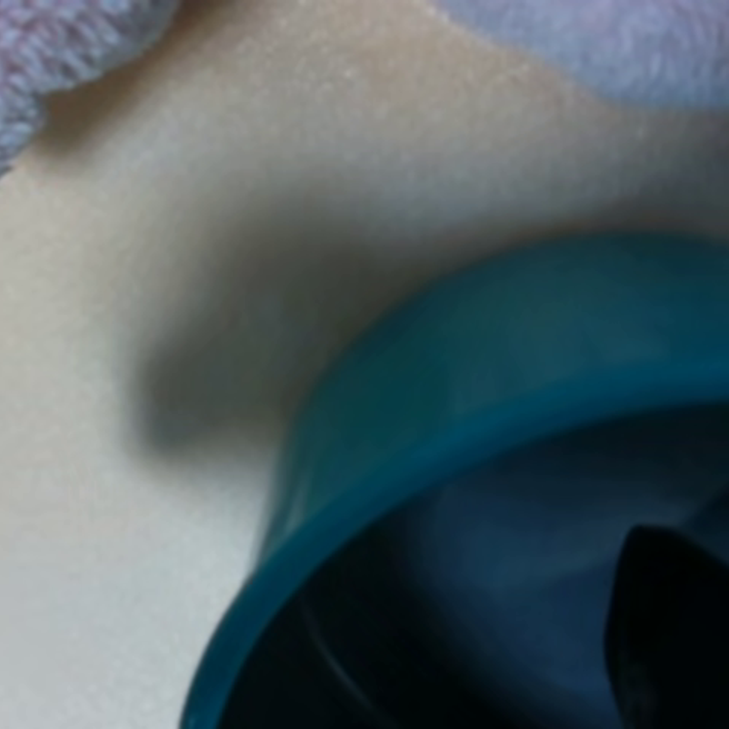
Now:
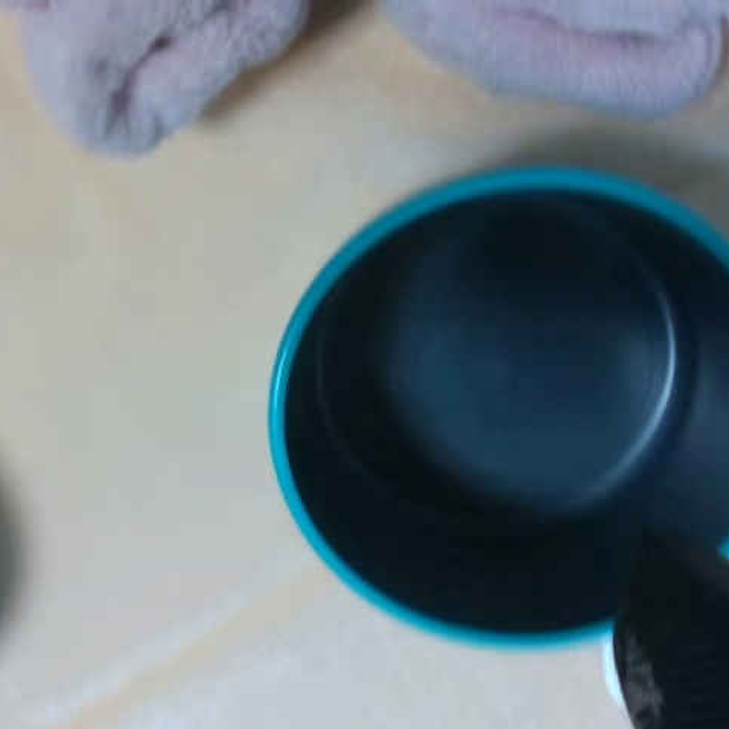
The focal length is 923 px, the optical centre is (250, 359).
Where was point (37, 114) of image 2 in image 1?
out of view
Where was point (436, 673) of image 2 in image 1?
out of view
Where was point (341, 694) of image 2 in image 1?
out of view
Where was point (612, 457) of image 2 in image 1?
out of view
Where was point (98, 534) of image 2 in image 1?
out of view
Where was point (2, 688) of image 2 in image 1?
out of view
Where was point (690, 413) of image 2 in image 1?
out of view
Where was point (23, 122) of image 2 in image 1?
out of view
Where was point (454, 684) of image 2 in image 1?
out of view
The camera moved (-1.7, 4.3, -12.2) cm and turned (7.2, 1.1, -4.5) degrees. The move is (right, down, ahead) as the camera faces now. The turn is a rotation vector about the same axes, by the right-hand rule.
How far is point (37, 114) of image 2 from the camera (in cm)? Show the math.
Same point in image 1: out of view, so can't triangulate
Depth ≈ 26.9 cm
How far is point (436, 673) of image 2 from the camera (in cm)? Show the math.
Same point in image 1: out of view, so can't triangulate
Depth ≈ 28.2 cm
